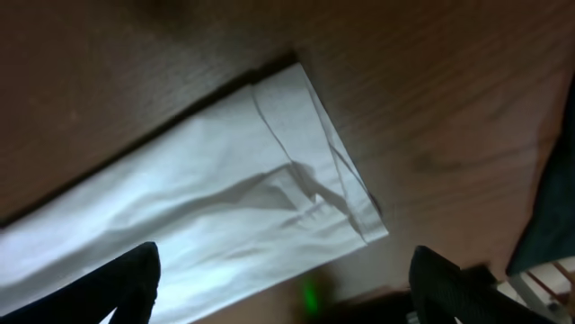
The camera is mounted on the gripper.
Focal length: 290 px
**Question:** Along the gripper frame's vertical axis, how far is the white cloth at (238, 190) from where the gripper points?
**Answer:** 2.5 cm down.

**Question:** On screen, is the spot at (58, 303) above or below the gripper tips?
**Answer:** Below.

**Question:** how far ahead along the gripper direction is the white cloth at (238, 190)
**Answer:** About 9.3 cm.

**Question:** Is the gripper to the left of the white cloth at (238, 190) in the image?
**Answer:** Nope.

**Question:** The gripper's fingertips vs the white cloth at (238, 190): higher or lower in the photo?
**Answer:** Lower.

